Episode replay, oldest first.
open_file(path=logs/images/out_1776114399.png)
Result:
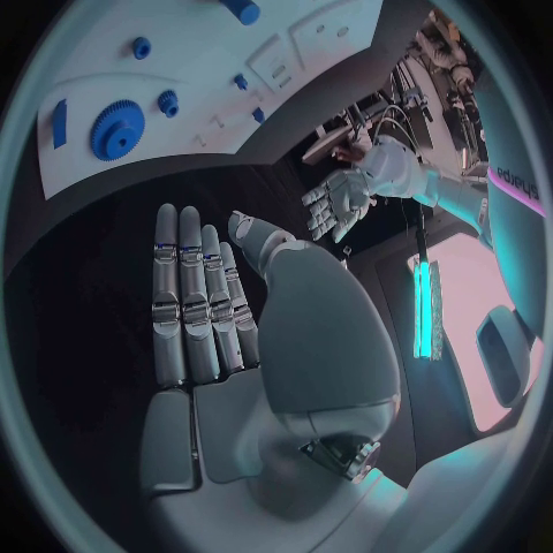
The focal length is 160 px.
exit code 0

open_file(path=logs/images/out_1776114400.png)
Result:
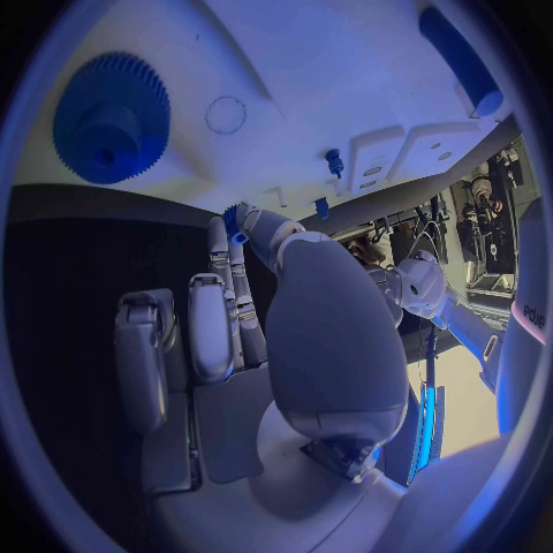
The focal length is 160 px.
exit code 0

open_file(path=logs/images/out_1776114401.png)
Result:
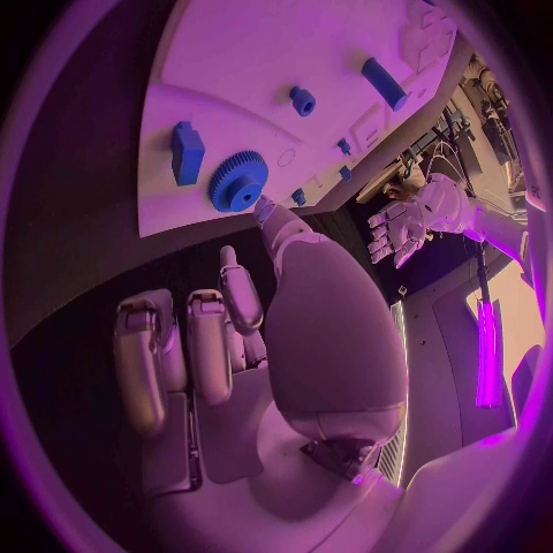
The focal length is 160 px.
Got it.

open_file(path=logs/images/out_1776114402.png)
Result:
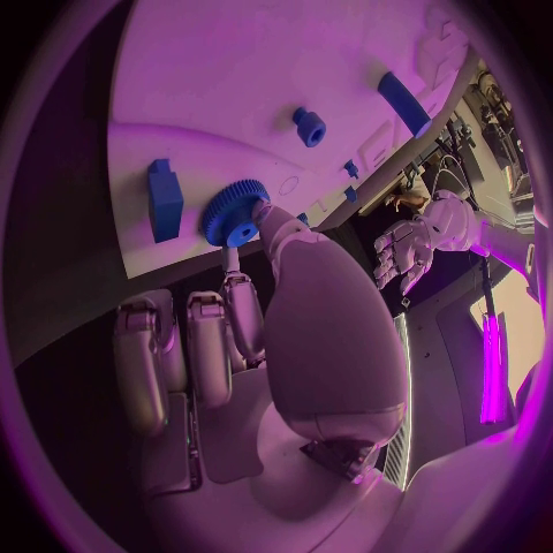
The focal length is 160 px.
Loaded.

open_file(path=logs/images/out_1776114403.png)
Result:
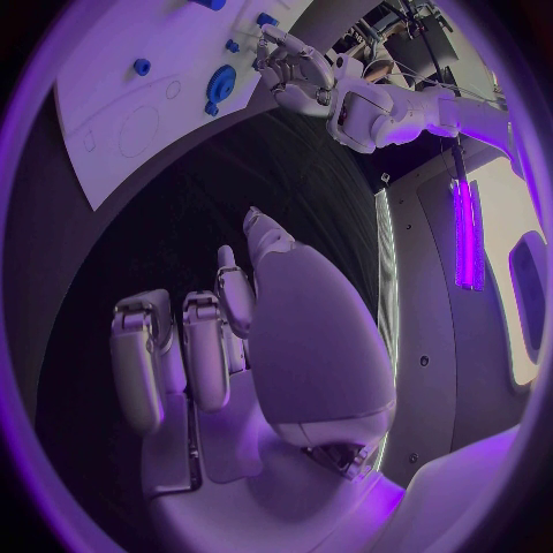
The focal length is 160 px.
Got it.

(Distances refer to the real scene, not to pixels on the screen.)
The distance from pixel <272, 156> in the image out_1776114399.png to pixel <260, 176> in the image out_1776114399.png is 801 mm.
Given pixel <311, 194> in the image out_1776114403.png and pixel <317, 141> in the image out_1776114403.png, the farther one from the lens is pixel <317, 141> in the image out_1776114403.png.
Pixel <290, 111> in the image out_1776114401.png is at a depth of 88 mm.
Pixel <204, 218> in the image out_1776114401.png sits 163 mm from the camera.
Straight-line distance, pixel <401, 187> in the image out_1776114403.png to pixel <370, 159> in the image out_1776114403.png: 737 mm.
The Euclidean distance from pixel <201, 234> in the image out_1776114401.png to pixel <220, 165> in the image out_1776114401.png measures 111 mm.
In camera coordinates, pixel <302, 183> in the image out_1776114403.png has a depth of 1138 mm.
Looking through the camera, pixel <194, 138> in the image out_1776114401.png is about 64 mm away.
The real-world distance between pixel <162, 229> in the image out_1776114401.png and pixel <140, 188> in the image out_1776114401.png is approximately 53 mm.
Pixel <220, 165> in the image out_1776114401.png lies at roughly 114 mm from the camera.
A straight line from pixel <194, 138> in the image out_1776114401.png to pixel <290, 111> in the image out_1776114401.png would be 70 mm long.
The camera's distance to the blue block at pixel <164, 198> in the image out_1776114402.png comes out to 49 mm.
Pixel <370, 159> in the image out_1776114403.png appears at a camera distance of 2347 mm.
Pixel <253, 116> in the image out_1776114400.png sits 74 mm from the camera.
